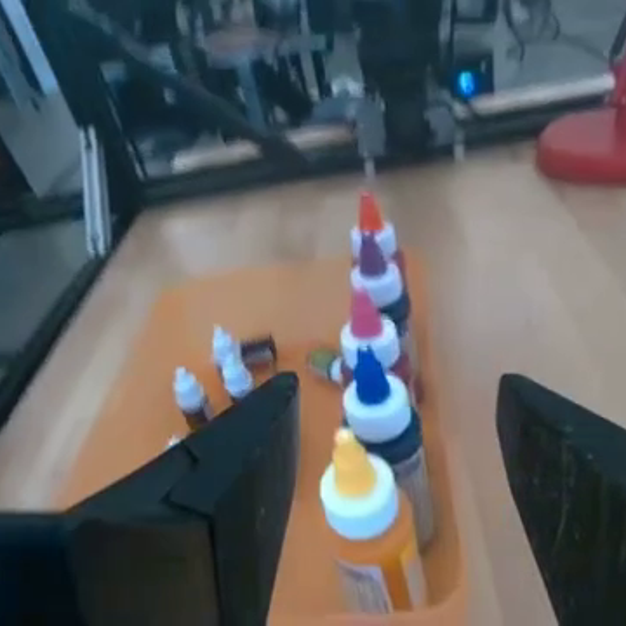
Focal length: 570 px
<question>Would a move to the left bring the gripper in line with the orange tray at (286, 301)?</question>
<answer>yes</answer>
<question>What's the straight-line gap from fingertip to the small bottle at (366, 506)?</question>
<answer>roughly 9.4 cm</answer>
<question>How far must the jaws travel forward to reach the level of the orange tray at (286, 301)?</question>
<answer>29.2 cm along the approach axis.</answer>
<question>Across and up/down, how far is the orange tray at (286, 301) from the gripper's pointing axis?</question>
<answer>It's 6.0 cm left and 8.2 cm down in the gripper's frame.</answer>
